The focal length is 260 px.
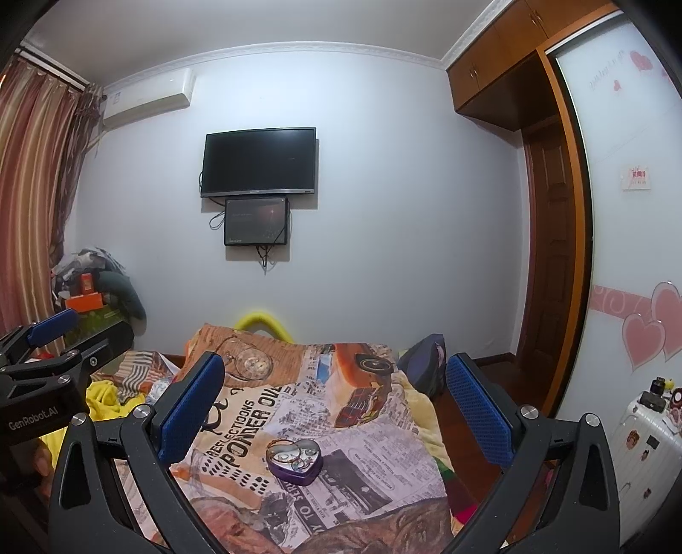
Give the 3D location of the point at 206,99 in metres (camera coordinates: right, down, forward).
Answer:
(-0.912, -1.316, 1.401)

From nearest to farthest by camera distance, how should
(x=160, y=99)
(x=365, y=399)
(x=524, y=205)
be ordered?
1. (x=365, y=399)
2. (x=160, y=99)
3. (x=524, y=205)

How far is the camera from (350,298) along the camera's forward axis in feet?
5.528

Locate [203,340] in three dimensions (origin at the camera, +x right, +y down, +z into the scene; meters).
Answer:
(-0.466, 0.212, 0.861)

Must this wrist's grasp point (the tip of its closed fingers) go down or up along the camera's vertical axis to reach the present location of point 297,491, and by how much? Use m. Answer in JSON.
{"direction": "down", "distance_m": 0.306}

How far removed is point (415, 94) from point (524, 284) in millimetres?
1727

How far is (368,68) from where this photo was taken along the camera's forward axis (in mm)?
1469

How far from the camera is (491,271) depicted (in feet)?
5.786

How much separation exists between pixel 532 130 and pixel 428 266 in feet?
4.972

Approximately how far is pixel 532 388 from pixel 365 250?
1.628 metres

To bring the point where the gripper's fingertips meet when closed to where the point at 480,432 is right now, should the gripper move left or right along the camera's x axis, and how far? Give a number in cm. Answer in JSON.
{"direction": "right", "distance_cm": 5.3}

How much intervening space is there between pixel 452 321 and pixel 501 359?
0.712 m

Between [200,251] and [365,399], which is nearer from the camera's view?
[365,399]

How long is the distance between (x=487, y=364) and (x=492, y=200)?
1.341 metres

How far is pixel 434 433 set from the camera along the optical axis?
1.936 feet

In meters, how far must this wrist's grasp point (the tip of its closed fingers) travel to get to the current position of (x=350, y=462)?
0.406

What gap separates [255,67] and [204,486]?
7.300 ft

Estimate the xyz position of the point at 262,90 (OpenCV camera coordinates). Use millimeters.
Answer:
(-489, -1332, 1439)

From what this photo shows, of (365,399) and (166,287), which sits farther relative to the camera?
(166,287)

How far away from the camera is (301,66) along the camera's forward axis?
1431mm

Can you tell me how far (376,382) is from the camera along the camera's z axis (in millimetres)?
796

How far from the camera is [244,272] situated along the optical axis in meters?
1.607

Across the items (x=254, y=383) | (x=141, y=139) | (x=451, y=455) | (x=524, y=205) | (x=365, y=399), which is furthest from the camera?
(x=524, y=205)

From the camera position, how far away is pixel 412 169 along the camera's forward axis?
160.6 centimetres

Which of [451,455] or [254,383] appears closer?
[254,383]

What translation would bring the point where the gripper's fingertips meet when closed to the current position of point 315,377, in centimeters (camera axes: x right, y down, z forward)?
(-5.9, 29.0, 73.0)

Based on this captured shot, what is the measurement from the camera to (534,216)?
1.584 m
